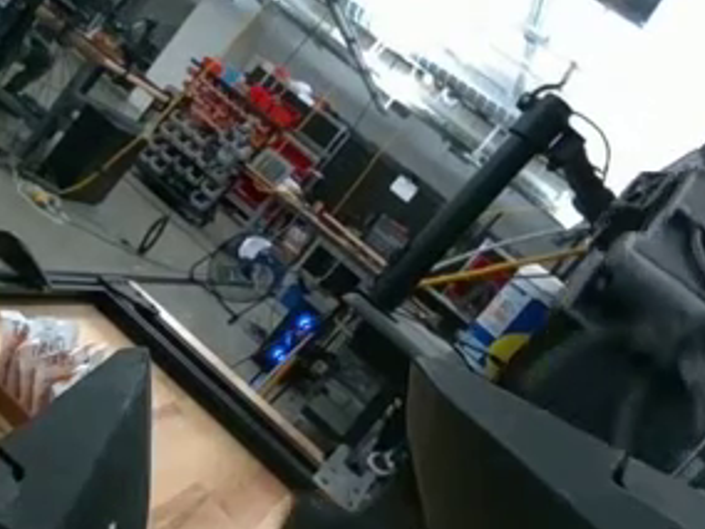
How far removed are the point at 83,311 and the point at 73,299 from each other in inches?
0.80

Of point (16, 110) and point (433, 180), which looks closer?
point (16, 110)

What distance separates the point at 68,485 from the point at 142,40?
4.77 metres

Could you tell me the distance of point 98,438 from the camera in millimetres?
75

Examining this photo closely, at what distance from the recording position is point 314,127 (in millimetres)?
4655

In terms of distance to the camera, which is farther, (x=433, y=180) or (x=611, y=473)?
(x=433, y=180)

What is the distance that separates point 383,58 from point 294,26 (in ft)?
1.86

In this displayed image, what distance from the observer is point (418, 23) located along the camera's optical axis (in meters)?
4.82

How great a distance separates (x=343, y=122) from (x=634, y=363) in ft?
14.59

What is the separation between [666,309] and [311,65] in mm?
4643

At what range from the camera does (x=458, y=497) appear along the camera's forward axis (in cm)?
9.2

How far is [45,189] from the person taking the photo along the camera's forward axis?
146.72 inches

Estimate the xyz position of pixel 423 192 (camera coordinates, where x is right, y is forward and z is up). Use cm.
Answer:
(37.9, 468.0, 40.9)

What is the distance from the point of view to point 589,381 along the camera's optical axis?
34.5cm

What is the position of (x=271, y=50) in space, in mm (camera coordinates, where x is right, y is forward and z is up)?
(-490, 4761, 1274)

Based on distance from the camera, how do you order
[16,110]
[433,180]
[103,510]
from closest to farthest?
[103,510] → [16,110] → [433,180]

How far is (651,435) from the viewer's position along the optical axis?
33.4 cm

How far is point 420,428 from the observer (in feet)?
0.34

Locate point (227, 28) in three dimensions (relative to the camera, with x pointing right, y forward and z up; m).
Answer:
(-0.744, 4.661, 1.391)

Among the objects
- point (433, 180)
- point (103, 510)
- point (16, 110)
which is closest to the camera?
point (103, 510)

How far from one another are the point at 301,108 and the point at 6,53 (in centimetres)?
168.6

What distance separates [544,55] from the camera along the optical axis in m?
4.78
